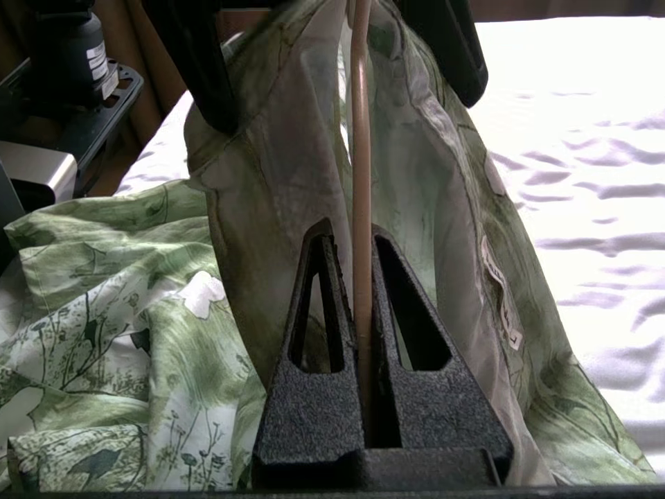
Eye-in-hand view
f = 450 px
**Say the depth of the surface at (x=131, y=319).
A. 4.0 cm
B. 16.3 cm
C. 32.8 cm
D. 8.1 cm**
C. 32.8 cm

**What is the direct line distance between the surface at (x=98, y=414) and the surface at (x=2, y=408)?
A. 2.5 cm
B. 8.0 cm
C. 5.4 cm
D. 3.7 cm**
C. 5.4 cm

**Tell me how much more distant the surface at (x=628, y=220) is than the surface at (x=171, y=330).
A. 11.7 cm
B. 7.3 cm**
A. 11.7 cm

**Which sits in front relative to the camera, the surface at (x=2, y=408) or the surface at (x=658, y=136)?
A. the surface at (x=658, y=136)
B. the surface at (x=2, y=408)**
B. the surface at (x=2, y=408)

